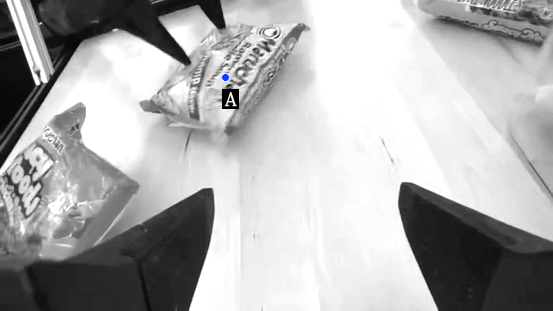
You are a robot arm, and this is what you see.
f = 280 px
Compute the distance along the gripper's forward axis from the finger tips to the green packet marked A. 14.9 cm.
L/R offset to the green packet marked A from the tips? Left 5.3 cm.
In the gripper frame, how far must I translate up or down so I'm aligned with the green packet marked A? Up 3.4 cm.
